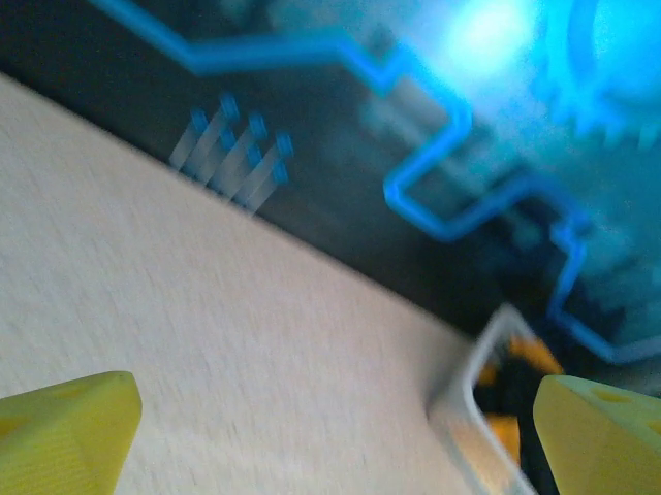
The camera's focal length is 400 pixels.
Weighing the spot at pixel (x=462, y=391) against the spot at pixel (x=94, y=39) for camera distance, the nearer is the spot at pixel (x=94, y=39).
The segment joining the spot at pixel (x=222, y=268) and the spot at pixel (x=462, y=391) has a length of thirty-three centimetres.
From the viewpoint of this photo, the spot at pixel (x=335, y=382) is fifty centimetres away.
The range from the camera to the spot at pixel (x=640, y=187) is forty-seven centimetres.
